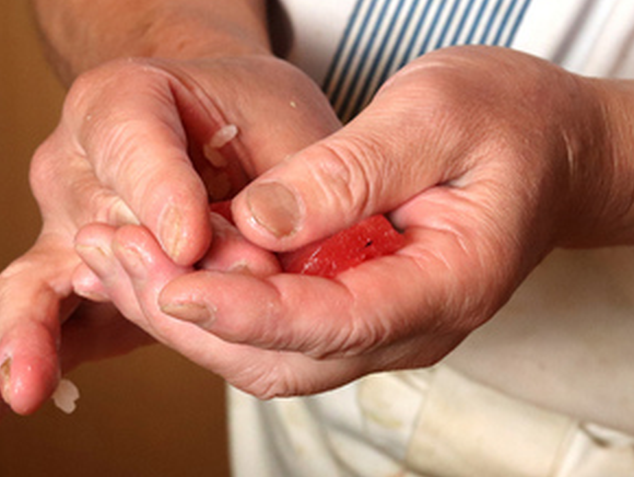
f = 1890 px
Need to know the nearer one: the red tuna slice at (337, 246) or the apron strap. The red tuna slice.
Estimate depth: pixel (571, 106). (Unit: millimeters) 502 mm.
How long would a straight line from pixel (464, 429) to pixel (484, 401) be in millimeters? 13 mm.
What is the true 3D distance from the red tuna slice at (337, 246) to the apron strap at (527, 454) in millimeters? 222 mm.
What depth would a depth sensor at the camera report for pixel (464, 429) in millimeters? 672 mm.
How far does pixel (567, 42) sit from pixel (571, 106) in millimeters? 109 mm.
Give me the depth of pixel (567, 42). (Unit: millimeters) 605 mm.
